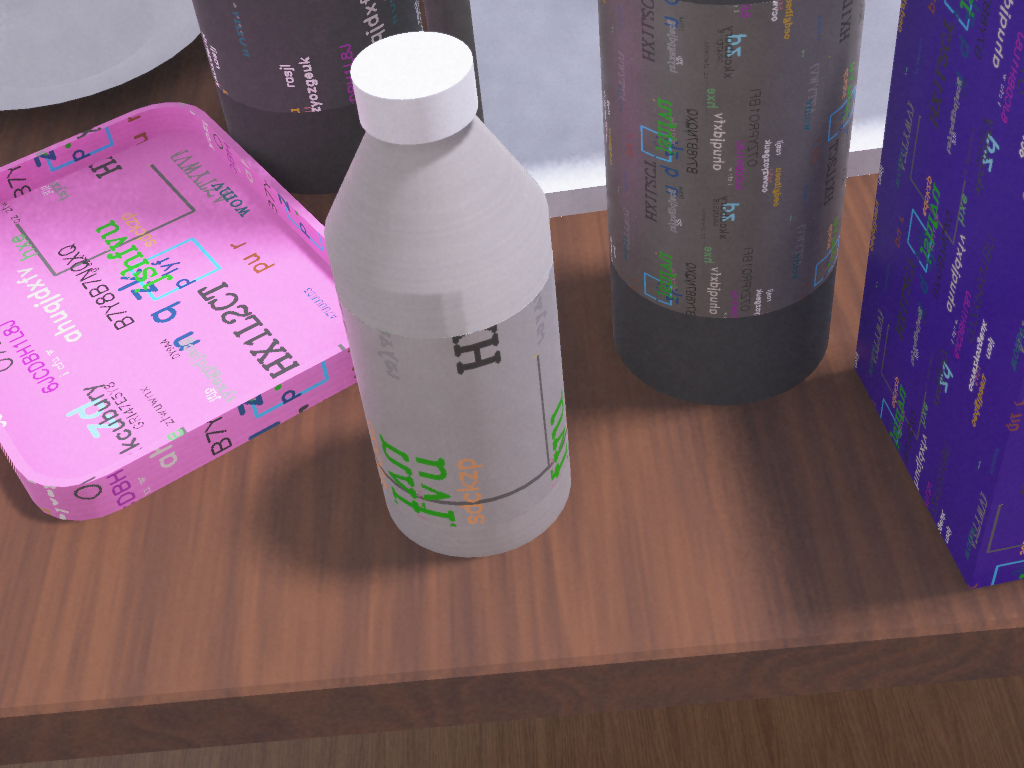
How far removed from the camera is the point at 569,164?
1.775ft

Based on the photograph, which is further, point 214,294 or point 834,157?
point 214,294

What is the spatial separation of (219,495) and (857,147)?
27.7cm

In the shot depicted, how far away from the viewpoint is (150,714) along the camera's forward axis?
0.401 metres

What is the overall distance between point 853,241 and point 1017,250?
18.7 cm

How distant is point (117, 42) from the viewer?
0.654 meters

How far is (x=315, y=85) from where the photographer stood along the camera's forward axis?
52.5 cm

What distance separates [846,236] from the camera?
51.5cm

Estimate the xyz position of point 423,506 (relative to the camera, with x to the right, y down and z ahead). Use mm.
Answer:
(-27, 37, 410)

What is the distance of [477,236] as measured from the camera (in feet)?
1.129

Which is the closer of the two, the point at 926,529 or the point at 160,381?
the point at 926,529

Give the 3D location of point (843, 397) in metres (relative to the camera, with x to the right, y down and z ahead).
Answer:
(0.111, 0.005, 0.457)

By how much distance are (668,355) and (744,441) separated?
0.123 ft

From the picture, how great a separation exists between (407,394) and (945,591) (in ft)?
0.550

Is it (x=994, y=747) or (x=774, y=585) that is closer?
(x=774, y=585)

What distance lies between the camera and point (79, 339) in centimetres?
50.6

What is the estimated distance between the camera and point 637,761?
120.2cm

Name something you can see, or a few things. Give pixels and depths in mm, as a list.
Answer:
- tray [154,309]: 515 mm
